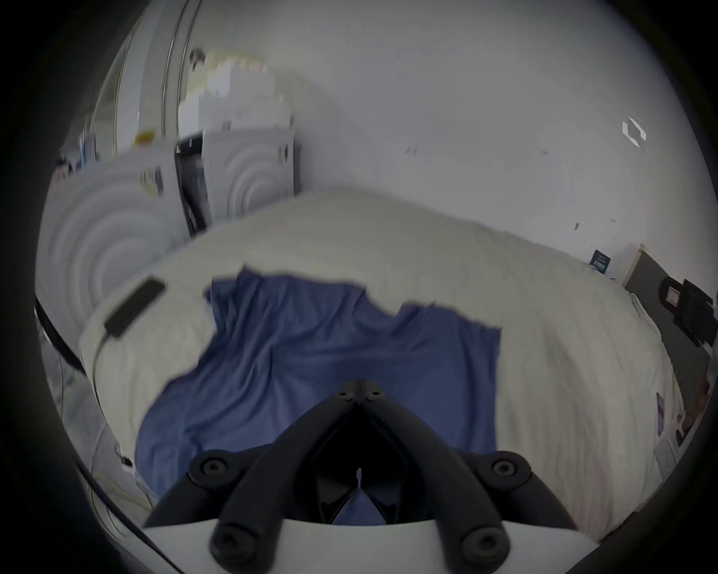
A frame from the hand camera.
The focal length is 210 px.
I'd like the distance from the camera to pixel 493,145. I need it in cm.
70.9 cm
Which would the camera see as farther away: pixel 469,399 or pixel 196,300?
Pixel 196,300
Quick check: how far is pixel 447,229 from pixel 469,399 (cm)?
62.0 cm
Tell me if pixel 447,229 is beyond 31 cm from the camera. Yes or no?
Yes
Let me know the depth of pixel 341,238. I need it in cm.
51.5 cm
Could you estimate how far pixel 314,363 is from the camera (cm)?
24.3 cm
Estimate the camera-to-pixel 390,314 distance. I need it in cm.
32.1 cm
